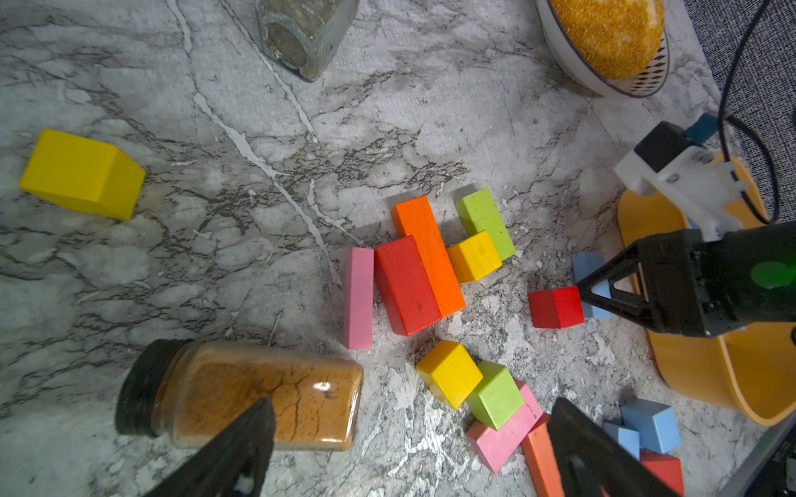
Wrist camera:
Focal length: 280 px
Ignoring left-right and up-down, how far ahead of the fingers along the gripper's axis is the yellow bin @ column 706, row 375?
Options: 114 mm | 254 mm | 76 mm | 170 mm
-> 114 mm
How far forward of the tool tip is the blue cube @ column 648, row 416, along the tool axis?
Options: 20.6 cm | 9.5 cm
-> 9.5 cm
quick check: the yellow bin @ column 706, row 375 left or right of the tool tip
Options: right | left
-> right
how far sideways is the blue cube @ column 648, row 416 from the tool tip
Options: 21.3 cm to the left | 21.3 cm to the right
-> 21.3 cm to the right
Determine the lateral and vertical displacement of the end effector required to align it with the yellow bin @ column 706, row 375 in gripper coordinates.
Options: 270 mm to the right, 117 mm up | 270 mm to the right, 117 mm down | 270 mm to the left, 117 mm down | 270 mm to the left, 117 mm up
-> 270 mm to the right, 117 mm down
